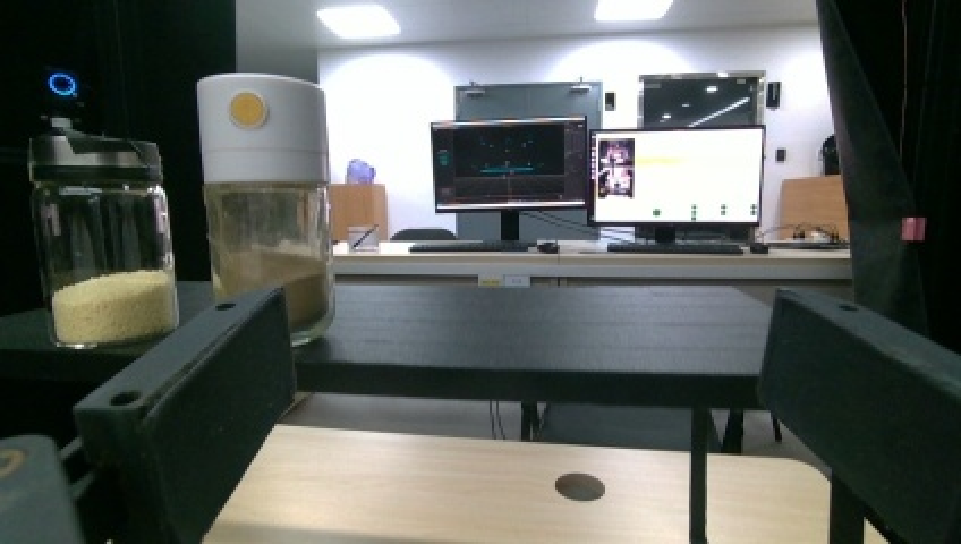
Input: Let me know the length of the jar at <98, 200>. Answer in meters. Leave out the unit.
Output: 0.105
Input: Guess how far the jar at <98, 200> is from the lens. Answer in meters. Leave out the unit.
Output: 0.244
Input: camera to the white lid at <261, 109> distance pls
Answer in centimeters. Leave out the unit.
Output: 21.8
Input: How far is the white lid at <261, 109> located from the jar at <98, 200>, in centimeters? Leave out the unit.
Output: 10.4
